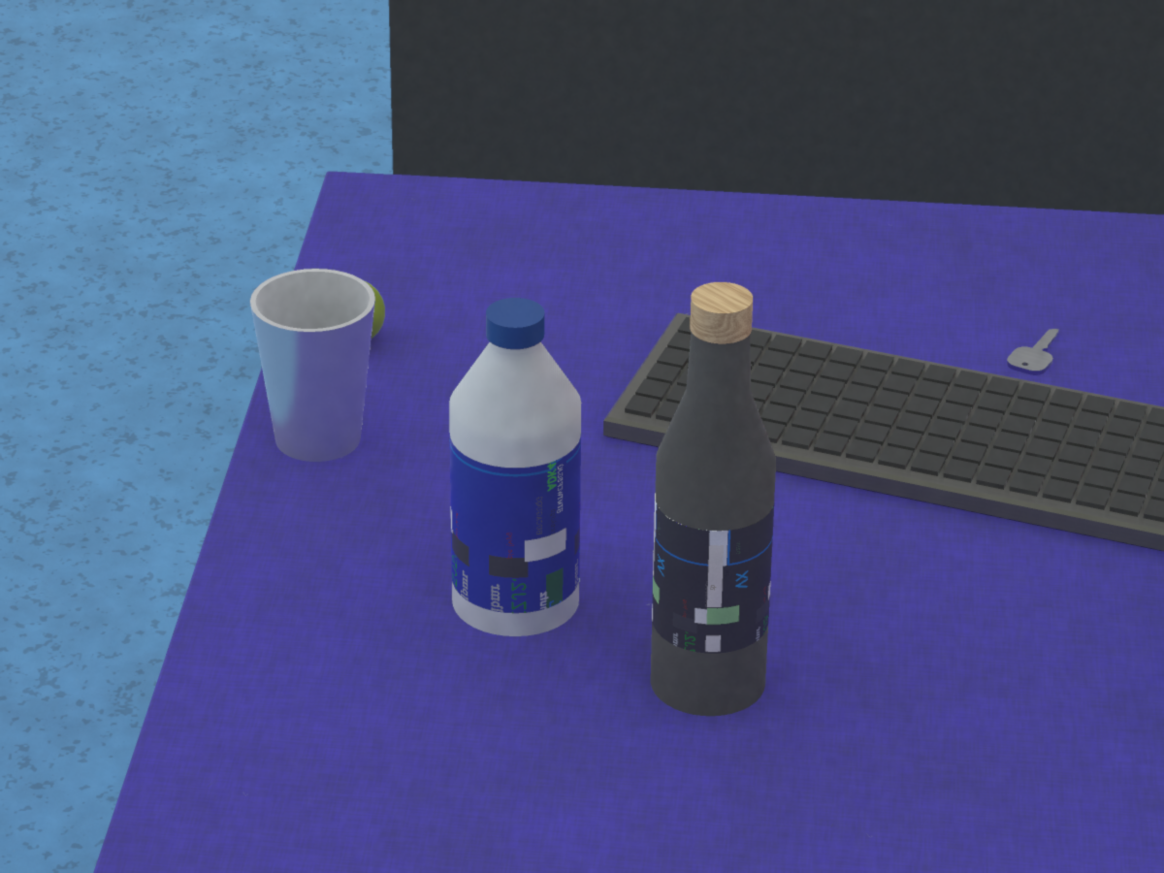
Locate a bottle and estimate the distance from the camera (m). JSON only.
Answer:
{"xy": [713, 521], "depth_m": 1.665}

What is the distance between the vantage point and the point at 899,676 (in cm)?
176.0

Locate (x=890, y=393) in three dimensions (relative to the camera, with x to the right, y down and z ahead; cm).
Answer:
(18.0, -2.5, 196.4)

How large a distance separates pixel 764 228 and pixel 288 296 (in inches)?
14.72

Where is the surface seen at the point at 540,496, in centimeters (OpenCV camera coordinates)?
(-2.1, 3.1, 174.2)

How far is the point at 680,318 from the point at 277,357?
277 millimetres

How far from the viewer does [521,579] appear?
1.768 m

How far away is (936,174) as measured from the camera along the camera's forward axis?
8.474ft

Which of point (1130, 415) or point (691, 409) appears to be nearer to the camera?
point (691, 409)

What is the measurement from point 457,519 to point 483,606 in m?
0.050

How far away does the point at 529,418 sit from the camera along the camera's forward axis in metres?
1.721

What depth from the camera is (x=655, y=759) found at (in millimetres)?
1700

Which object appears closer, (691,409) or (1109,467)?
(691,409)

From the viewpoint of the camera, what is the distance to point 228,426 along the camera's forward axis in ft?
10.338

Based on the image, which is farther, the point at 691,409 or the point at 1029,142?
the point at 1029,142

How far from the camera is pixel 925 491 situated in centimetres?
189.2

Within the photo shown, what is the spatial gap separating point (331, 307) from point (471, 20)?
0.664 metres

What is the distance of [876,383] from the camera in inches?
77.67
